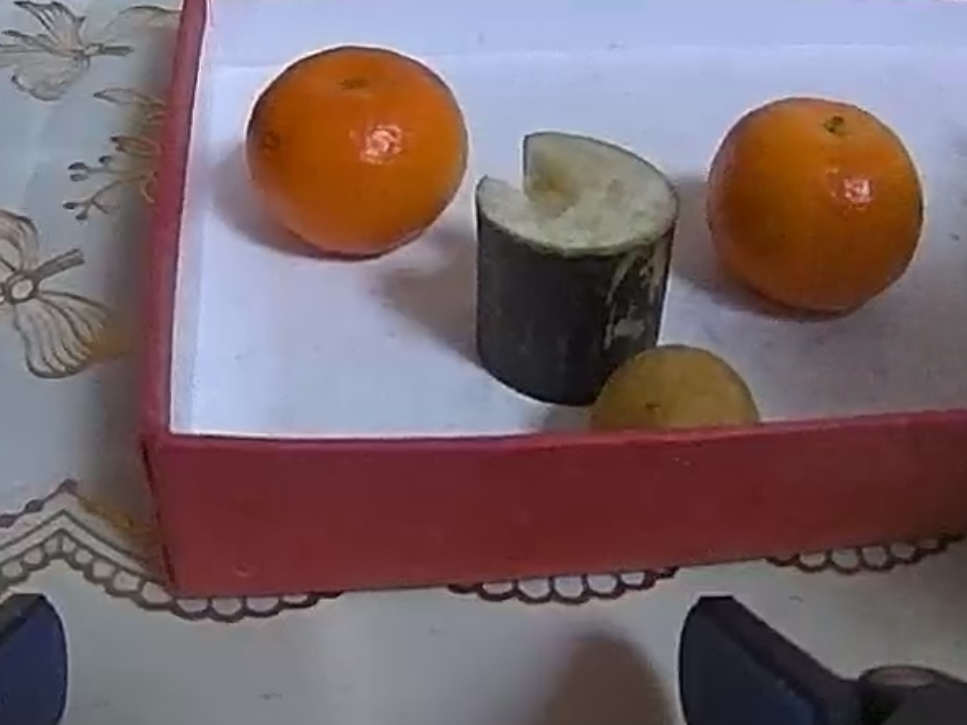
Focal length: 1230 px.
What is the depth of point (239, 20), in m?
0.31
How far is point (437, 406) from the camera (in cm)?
21.4
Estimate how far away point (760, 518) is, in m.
0.18
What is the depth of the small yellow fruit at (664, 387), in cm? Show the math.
True size ≈ 2.3 cm
Opposite edges: (602, 390), (747, 385)
Apparent size = √((747 − 602)² + (390 − 385)²) = 145 px
Distance from the camera = focal length × true size / apparent size = 1230 × 2.3 / 145 = 19.5 cm
